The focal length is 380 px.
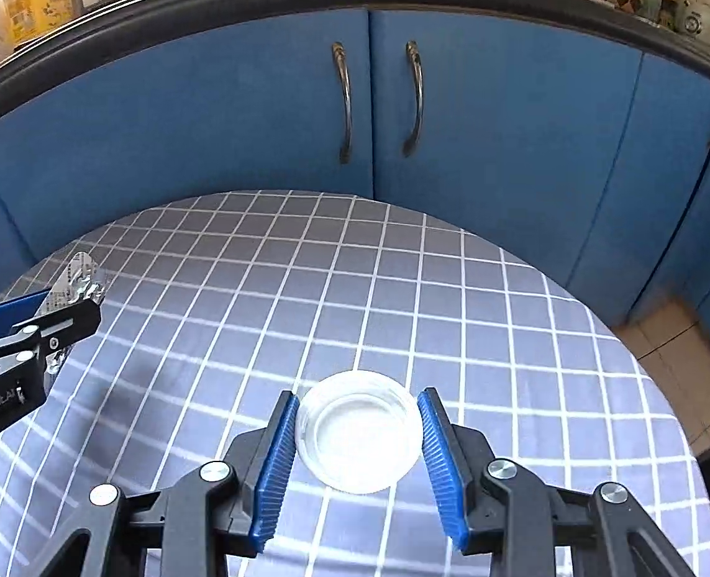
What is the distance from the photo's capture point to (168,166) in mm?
294

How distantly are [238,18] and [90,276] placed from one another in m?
0.21

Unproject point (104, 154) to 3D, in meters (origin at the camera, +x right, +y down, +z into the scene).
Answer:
(-0.215, -0.117, 0.262)

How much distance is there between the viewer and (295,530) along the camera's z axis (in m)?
0.13

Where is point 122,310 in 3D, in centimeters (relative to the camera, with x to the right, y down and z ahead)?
(-15.5, 1.4, 22.0)

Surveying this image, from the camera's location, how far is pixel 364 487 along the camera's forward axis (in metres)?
0.11

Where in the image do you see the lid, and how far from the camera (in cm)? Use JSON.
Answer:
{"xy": [357, 429], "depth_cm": 12.2}

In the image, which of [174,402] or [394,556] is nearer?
[394,556]

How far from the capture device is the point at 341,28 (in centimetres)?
25.6

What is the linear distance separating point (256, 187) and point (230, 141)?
53 millimetres

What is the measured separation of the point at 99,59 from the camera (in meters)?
0.21

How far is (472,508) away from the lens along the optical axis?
6.5 cm

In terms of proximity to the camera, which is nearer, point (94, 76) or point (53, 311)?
point (53, 311)

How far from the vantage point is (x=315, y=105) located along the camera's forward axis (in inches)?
11.77

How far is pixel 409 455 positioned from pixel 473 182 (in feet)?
1.17

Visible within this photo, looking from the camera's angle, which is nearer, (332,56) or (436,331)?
(436,331)

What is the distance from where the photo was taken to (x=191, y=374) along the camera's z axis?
0.614 ft

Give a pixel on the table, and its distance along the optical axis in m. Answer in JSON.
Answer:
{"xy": [514, 315], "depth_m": 0.206}

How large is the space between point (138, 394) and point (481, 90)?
378mm
